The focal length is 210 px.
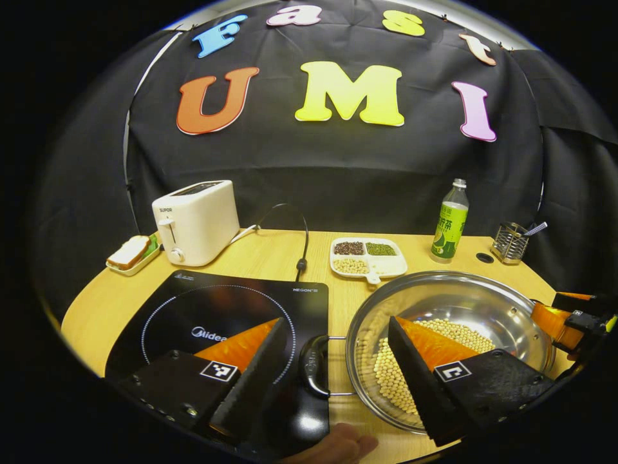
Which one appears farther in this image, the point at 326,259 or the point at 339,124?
the point at 339,124

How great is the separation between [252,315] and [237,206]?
489 mm

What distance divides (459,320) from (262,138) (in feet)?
2.194

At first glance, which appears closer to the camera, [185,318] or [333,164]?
[185,318]

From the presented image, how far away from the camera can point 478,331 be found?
168 millimetres

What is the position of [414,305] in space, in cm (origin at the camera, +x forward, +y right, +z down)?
(21.7, 12.9, 10.6)

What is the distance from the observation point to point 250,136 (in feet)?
1.794

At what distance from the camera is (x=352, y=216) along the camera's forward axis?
0.624m

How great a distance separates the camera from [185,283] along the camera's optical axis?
0.867ft

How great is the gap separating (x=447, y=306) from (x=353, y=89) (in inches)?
26.49

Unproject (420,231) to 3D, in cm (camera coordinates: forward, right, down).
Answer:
(63.1, 37.8, -0.5)

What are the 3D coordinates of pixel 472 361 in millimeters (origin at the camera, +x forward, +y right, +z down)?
(55, 73, 71)

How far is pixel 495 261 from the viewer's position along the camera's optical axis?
327mm

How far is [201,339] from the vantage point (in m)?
0.170

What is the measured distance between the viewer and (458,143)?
477 mm

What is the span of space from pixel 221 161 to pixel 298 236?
0.372 metres

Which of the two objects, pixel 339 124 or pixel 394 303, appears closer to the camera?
pixel 394 303

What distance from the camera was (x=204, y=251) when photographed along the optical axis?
372 millimetres

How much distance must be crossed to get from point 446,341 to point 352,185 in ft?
1.816

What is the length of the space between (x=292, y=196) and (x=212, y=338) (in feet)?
1.666

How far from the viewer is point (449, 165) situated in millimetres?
512
